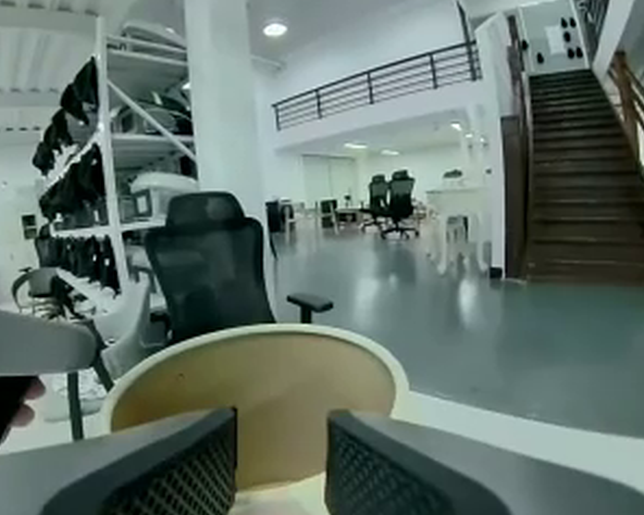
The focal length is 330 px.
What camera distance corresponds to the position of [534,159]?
3.095 metres

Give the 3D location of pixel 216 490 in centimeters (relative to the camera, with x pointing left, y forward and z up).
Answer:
(3.2, 8.9, -7.5)

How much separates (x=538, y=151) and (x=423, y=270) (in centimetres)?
183.9

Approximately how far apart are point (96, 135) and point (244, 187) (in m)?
0.725

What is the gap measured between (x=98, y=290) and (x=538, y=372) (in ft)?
7.342

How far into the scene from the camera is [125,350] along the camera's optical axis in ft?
3.132

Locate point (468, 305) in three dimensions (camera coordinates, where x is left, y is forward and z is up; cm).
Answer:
(-98.7, 214.0, -32.0)

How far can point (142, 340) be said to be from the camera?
1031 millimetres

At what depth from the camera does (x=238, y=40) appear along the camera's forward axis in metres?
1.390

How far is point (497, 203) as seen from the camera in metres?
2.414

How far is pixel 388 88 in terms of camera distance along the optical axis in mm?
5533

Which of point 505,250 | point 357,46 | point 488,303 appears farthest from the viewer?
point 357,46

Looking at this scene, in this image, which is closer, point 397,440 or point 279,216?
point 397,440

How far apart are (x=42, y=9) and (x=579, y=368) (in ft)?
13.469

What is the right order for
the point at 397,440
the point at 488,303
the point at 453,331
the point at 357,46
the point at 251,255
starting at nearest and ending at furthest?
the point at 397,440
the point at 251,255
the point at 453,331
the point at 488,303
the point at 357,46

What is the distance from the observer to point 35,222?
380.1cm

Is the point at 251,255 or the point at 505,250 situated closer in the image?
the point at 251,255

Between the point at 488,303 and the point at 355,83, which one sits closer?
the point at 488,303

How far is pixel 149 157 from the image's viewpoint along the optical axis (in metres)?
1.776

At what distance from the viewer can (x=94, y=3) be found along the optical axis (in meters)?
1.805

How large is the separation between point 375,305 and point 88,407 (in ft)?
6.093

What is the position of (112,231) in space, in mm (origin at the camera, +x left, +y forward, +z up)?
(914, 1267, 114)

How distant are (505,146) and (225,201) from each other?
2118 millimetres
